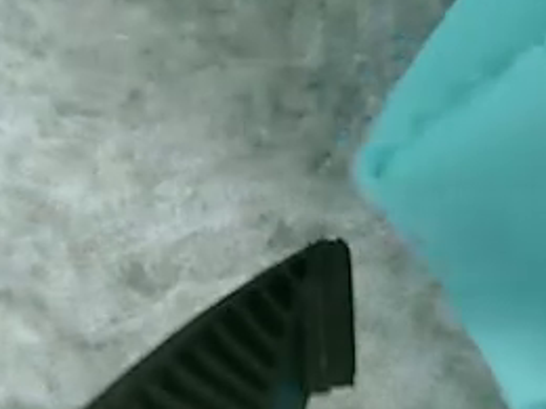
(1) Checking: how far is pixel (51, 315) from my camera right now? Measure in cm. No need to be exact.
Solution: Around 16 centimetres.
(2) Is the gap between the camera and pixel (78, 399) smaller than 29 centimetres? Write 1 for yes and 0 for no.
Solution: 1
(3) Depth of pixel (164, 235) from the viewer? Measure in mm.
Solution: Around 155 millimetres.
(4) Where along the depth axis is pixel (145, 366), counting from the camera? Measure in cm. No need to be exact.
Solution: Around 11 centimetres.
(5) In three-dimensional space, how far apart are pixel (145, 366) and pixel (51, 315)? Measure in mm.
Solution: Around 61 millimetres.
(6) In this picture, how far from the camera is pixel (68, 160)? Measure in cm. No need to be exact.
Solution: Around 15 centimetres.
